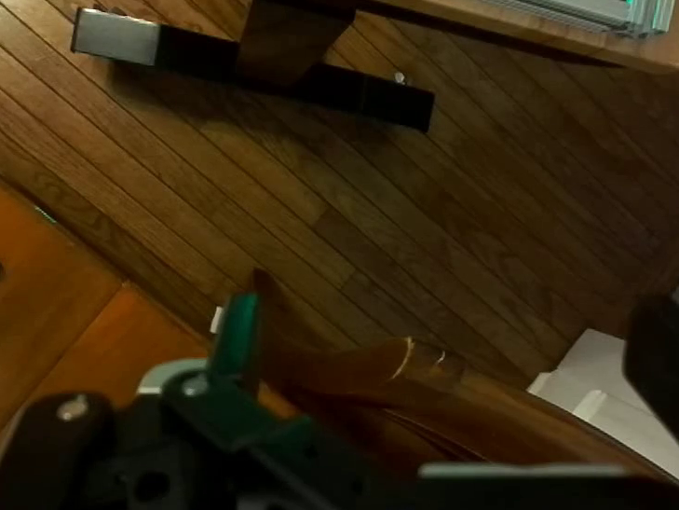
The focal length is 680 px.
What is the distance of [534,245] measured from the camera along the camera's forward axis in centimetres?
147.1

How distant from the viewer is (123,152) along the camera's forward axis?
4.126ft

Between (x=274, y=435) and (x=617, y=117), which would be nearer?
(x=274, y=435)

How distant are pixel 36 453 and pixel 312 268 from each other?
4.169 feet

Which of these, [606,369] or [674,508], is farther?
[606,369]

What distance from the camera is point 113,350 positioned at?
51.2 cm

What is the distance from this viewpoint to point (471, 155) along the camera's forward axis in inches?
55.65

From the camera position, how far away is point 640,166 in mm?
1504

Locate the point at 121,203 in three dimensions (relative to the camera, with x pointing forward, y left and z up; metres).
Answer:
(1.268, 0.410, 0.097)

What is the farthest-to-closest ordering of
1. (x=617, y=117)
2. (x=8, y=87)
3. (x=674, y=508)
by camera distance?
(x=617, y=117)
(x=8, y=87)
(x=674, y=508)

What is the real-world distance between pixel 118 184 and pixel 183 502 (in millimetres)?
1225

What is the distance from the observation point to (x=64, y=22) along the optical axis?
3.962 ft

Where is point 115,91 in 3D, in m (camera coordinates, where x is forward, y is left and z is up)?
(1.242, 0.414, 0.302)

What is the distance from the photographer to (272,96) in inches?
51.51

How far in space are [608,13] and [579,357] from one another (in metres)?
1.029

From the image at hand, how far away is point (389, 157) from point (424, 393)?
103.3 centimetres

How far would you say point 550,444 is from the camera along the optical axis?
0.384 metres

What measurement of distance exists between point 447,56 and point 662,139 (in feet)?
1.716

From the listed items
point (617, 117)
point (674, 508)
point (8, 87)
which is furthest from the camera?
point (617, 117)

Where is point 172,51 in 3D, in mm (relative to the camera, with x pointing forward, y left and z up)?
(1152, 286, 348)

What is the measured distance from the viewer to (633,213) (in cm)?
151.6

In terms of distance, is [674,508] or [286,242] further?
[286,242]

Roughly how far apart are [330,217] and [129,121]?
425mm
